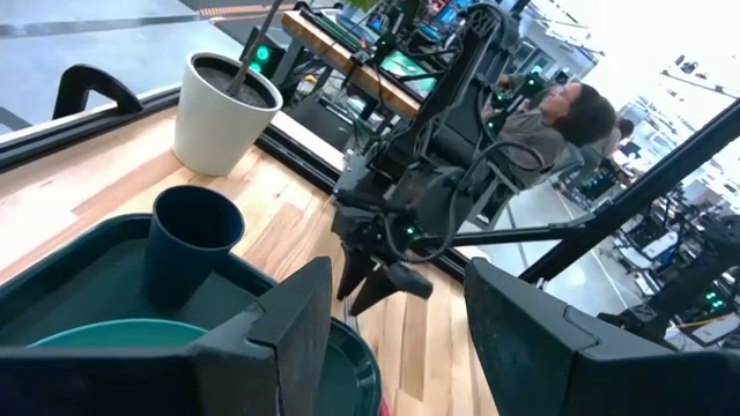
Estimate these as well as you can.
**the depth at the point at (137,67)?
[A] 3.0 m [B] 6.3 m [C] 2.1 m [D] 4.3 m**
C

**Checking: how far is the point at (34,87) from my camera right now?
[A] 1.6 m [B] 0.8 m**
A

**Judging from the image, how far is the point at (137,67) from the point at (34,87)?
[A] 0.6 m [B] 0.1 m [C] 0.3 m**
A

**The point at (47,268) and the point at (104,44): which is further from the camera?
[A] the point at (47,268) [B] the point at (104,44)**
B

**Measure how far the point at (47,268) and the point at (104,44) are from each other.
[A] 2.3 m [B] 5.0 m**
A

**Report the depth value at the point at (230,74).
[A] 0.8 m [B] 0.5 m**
B

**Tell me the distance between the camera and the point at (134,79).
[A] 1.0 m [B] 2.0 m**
B

